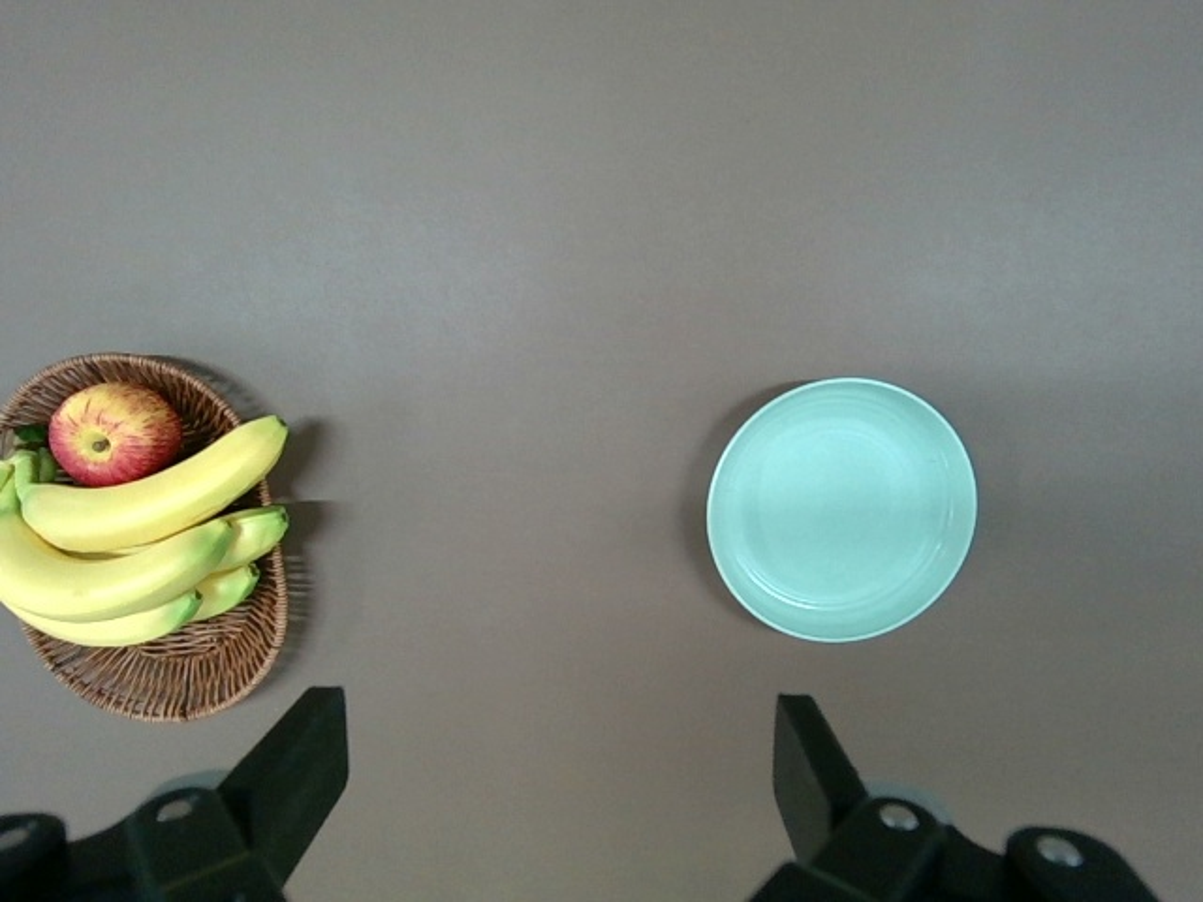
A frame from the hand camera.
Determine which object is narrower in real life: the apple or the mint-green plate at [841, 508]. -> The apple.
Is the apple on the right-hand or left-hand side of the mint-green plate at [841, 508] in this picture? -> Left.
